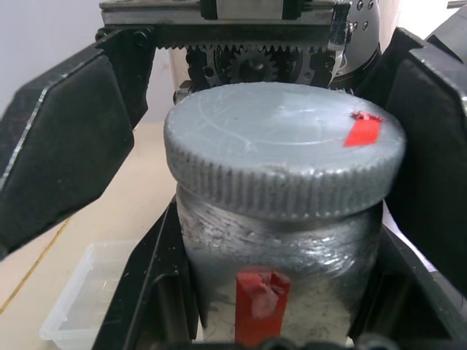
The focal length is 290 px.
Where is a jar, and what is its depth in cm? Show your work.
Pixel: (229, 130)
Edge pixels: (178, 209), (381, 216)
Size in the image = sqrt((381 - 178)^2 + (216 - 209)^2) = 203 px
Real size: about 4.2 cm
Distance from the camera = focal length * real size / size in the image = 290 * 4.2 / 203 = 6.0 cm
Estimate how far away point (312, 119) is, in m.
0.06
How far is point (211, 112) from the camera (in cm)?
6.1
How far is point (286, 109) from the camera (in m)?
0.06
